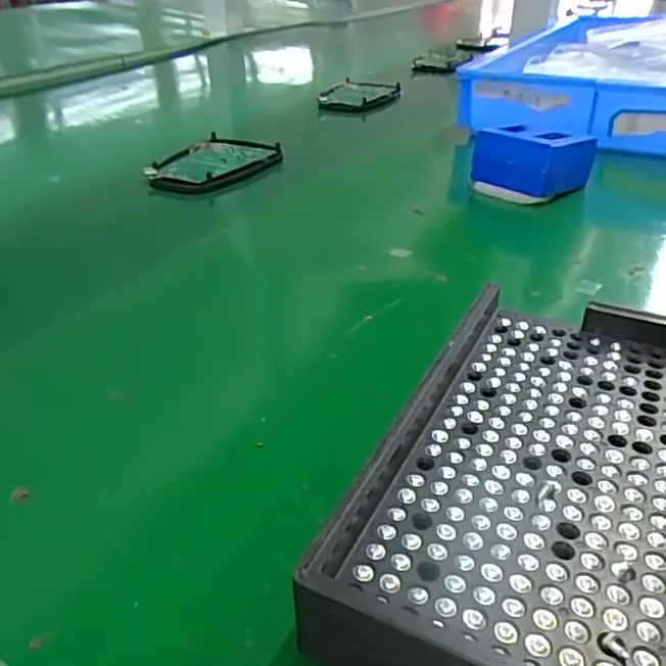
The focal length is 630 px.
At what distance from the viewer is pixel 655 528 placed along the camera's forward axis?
140 millimetres

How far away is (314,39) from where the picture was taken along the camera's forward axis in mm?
1014

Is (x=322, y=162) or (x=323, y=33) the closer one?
(x=322, y=162)

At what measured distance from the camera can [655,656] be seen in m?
0.115

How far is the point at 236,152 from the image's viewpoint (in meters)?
0.434

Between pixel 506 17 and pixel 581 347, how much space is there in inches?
72.85

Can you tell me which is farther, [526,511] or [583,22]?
[583,22]

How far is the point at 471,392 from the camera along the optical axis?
18.4 centimetres

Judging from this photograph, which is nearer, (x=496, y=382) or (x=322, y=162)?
(x=496, y=382)

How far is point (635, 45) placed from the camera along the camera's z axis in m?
0.609

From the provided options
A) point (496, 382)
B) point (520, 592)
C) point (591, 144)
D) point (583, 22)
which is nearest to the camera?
point (520, 592)

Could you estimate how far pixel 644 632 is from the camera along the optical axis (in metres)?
0.119

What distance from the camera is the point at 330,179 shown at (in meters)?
0.639

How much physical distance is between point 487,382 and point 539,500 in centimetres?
4.7

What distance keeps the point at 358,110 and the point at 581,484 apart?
18.87 inches

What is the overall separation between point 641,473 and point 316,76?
0.969 m

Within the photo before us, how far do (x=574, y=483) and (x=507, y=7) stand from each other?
75.00 inches

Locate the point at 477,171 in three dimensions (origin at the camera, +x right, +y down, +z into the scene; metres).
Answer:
(0.086, -0.096, 0.375)

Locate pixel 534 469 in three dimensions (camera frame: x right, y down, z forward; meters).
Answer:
(0.050, 0.034, 0.157)

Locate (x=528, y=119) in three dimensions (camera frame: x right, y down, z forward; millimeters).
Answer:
(140, -153, 451)

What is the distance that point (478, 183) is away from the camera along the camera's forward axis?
1.222 feet

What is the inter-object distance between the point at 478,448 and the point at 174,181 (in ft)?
0.961

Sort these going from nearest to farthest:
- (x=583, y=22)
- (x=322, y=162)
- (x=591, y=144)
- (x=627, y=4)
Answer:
(x=591, y=144), (x=322, y=162), (x=583, y=22), (x=627, y=4)
